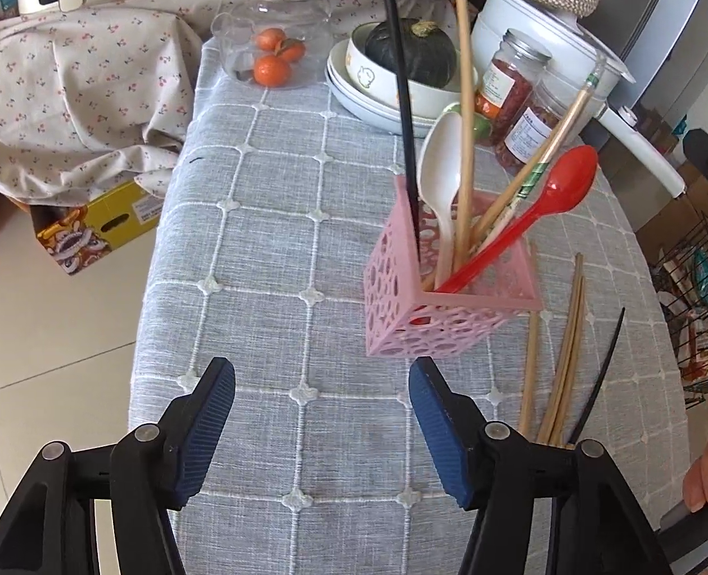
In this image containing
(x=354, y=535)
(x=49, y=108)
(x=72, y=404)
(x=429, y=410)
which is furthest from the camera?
(x=72, y=404)

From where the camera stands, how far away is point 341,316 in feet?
0.798

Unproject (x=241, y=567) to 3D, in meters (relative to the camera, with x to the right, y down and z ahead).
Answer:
(-0.063, 0.171, 0.150)

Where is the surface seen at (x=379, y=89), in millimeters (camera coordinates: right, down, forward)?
(29, -194, 300)

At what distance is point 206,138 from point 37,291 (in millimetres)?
513

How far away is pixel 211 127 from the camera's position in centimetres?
29.5

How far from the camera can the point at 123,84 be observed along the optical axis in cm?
33.2

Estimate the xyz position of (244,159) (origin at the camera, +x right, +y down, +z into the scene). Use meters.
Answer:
(-0.097, -0.115, 0.284)

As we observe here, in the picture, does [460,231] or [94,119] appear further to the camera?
[94,119]

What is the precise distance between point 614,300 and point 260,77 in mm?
484

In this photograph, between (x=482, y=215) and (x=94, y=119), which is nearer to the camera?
(x=482, y=215)

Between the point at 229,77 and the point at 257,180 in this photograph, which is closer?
the point at 257,180

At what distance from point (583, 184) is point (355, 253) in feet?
0.569

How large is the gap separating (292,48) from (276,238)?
260mm

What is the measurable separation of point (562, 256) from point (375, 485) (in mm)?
300

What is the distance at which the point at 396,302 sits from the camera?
0.181 metres

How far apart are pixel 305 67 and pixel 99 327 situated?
1.707 feet

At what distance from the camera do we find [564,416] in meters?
0.241

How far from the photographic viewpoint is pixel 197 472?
0.071 metres

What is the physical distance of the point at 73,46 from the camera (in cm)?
23.8

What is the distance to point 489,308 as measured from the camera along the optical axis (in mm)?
160

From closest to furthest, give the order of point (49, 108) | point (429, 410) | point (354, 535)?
point (429, 410), point (354, 535), point (49, 108)

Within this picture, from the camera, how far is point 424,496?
0.646 ft
